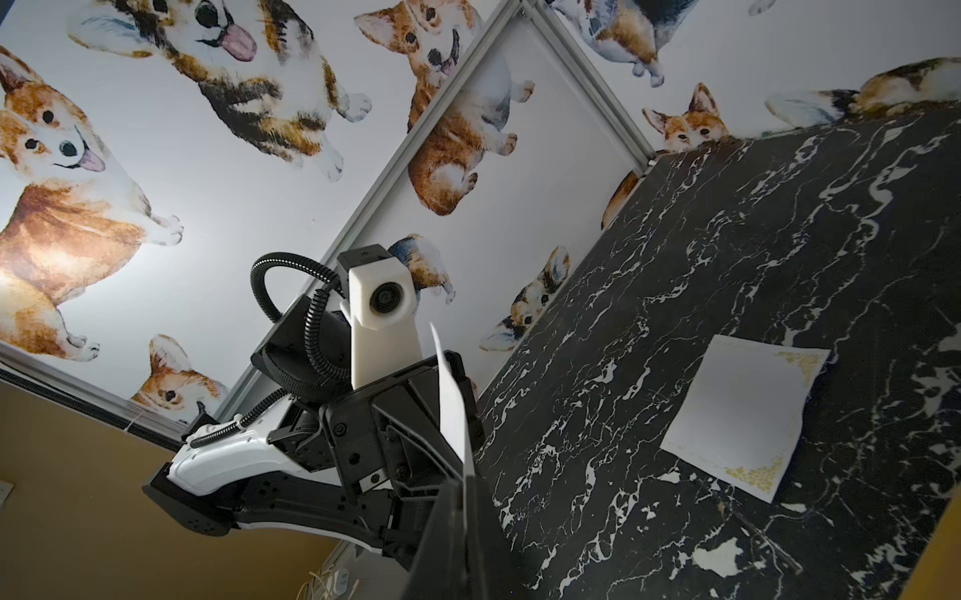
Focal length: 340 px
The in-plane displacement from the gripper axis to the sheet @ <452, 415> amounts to 1 centimeter left and 4 centimeters down.
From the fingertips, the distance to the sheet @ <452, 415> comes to 8 centimeters.
